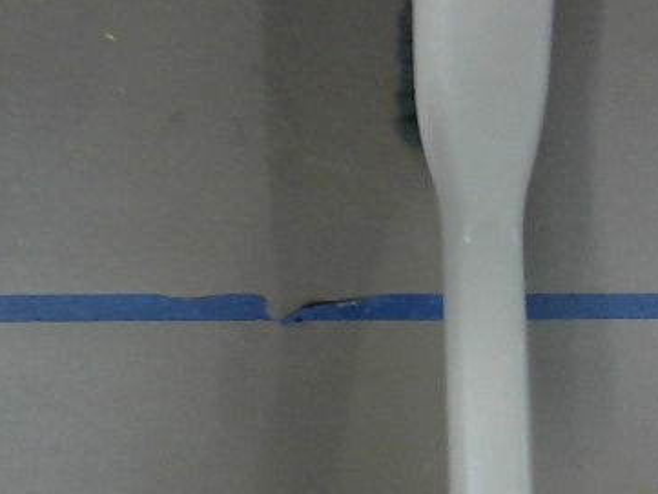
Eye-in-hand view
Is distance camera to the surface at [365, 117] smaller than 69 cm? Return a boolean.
true
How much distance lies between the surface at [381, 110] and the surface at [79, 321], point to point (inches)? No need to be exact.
5
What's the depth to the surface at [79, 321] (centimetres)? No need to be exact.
30
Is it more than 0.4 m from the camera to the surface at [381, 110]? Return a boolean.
false
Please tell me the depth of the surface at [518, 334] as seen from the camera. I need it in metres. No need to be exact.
0.24
